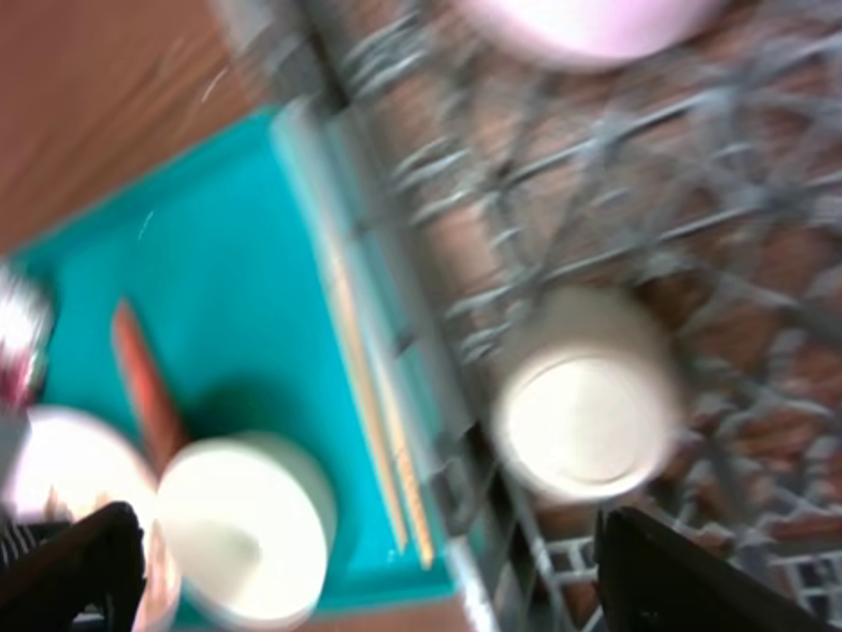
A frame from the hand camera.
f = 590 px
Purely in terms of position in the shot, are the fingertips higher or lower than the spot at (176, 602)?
higher
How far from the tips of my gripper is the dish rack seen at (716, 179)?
around 0.247 metres
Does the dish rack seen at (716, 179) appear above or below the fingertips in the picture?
above
